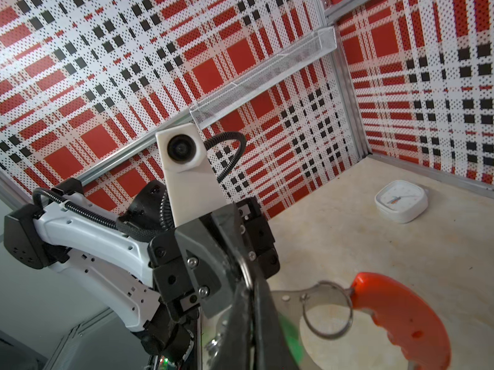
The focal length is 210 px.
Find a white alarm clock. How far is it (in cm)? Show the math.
Location: (401, 201)
Edge pixels: (388, 184), (415, 216)
Span in pixels = √((415 - 388)² + (216 - 184)²) = 42 px
Physical span ≈ 9.7 cm
Depth = focal length · physical span / span in pixels = 210 · 9.7 / 42 = 48.5 cm
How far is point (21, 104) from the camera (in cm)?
53.9
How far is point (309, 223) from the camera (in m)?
0.64
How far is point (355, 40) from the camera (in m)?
0.61
